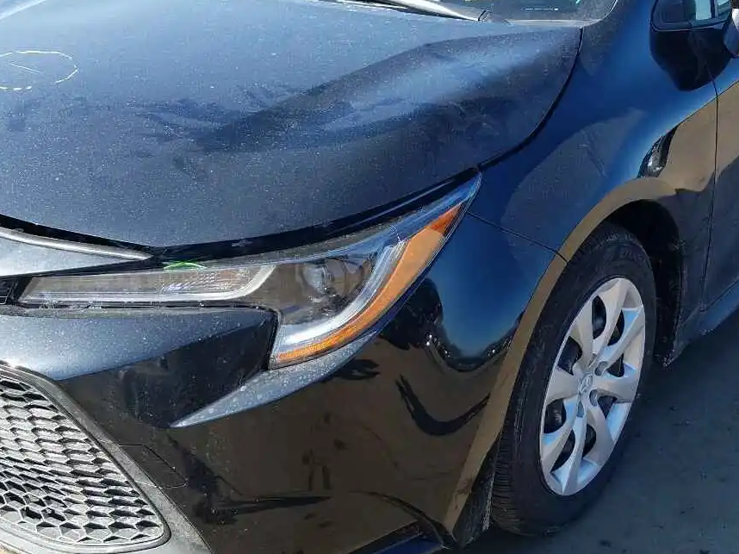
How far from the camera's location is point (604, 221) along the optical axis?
2407 millimetres

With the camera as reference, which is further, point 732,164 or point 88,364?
point 732,164

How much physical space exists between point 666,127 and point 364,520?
46.6 inches

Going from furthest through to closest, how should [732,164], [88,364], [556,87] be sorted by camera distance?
[732,164]
[556,87]
[88,364]

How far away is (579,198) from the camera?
2.26 m

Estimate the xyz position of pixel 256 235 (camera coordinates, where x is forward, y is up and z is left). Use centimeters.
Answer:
(191, 7, 20)

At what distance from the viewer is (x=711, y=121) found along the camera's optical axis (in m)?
2.73

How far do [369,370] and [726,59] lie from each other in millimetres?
1470

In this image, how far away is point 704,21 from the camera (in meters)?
2.79

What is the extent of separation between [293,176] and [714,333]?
2.20 metres

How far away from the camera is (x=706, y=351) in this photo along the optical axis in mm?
3581

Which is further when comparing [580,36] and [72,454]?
[580,36]

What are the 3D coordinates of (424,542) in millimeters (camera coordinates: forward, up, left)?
(2213, -538, -112)

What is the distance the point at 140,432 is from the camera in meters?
1.92

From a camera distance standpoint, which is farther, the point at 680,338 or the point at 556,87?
the point at 680,338

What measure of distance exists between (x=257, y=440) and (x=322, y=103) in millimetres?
712

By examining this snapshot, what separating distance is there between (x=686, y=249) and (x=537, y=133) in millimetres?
729

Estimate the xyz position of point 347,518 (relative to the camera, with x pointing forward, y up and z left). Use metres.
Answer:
(2.05, -0.45, 0.04)

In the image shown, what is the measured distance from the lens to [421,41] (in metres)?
2.49

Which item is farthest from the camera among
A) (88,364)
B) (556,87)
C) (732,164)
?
(732,164)

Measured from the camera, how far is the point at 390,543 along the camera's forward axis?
85.0 inches

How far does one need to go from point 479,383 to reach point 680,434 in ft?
4.13

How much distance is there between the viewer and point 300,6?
2760mm
